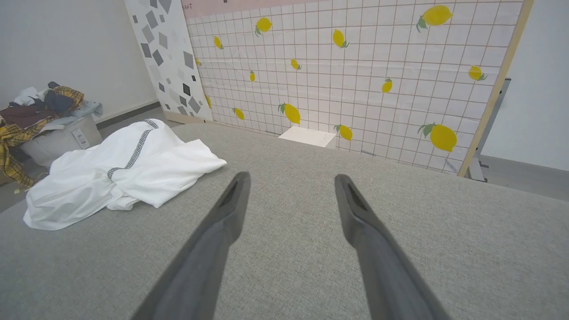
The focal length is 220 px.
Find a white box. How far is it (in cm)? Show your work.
Position in the image: (301, 134)
Edges: (285, 131), (336, 141)
Apparent size = √((336 - 285)² + (141 - 131)²) = 52 px
True size ≈ 23.0 cm
Distance from the camera = focal length · true size / apparent size = 220 · 23.0 / 52 = 97.3 cm
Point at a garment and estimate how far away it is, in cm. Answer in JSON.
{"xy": [143, 166], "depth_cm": 30.7}
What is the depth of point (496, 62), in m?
0.55
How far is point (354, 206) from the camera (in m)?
0.09
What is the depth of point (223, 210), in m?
0.08
